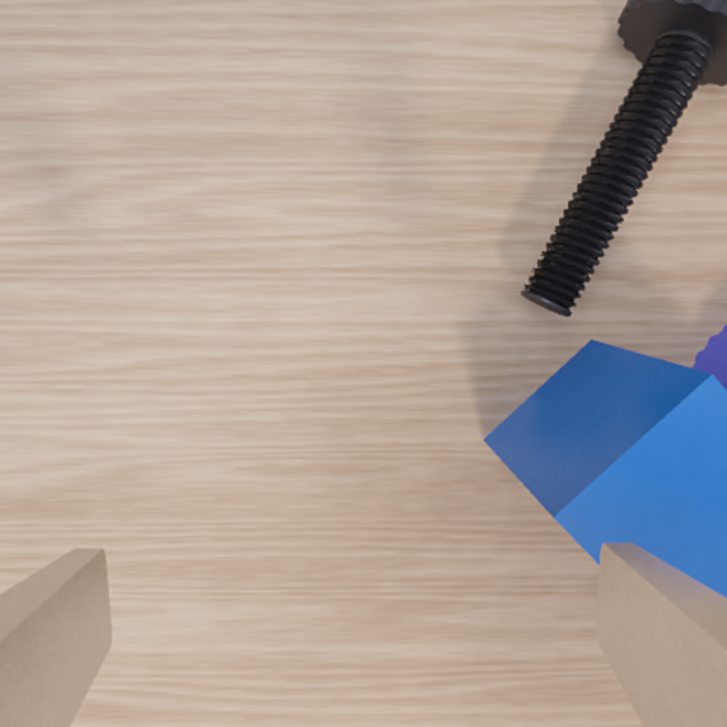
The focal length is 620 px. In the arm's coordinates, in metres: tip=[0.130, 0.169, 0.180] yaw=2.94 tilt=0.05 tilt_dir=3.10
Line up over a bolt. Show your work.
Bolt: at (648, 121)
Where the gripper would land: (337, 424)
Error right in the image ~ 0.082 m
Error up in the image ~ 0.086 m
Image right, in the arm's axes = (cos(yaw), sin(yaw)) = (cos(2.94), sin(2.94)) = (-0.980, 0.200)
Image up, in the arm's axes = (-sin(yaw), cos(yaw)) = (-0.200, -0.980)
Move = error right * image right + error up * image up = 0.082 * (-0.980, 0.200) + 0.086 * (-0.200, -0.980) = (-0.098, -0.068) m
Goal = tip + move = (0.130, 0.169) + (-0.098, -0.068) = (0.032, 0.101) m
Length of the move = sqrt((-0.098)**2 + (-0.068)**2) = 0.119 m
Lined up to begin with (within 0.02 m)? 0.119 >= 0.02, so no
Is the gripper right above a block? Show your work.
Block: at (676, 483)
Where the gripper would land: (337, 424)
Error right in the image ~ 0.075 m
Error up in the image ~ 0.001 m
Image right, in the arm's axes = (cos(yaw), sin(yaw)) = (cos(2.94), sin(2.94)) = (-0.980, 0.200)
Image up, in the arm's axes = (-sin(yaw), cos(yaw)) = (-0.200, -0.980)
Move = error right * image right + error up * image up = 0.075 * (-0.980, 0.200) + 0.001 * (-0.200, -0.980) = (-0.074, 0.014) m
Goal = tip + move = (0.130, 0.169) + (-0.074, 0.014) = (0.056, 0.183) m
Length of the move = sqrt((-0.074)**2 + 0.014**2) = 0.075 m
Lined up (within 0.02 m)? 0.075 >= 0.02, so no
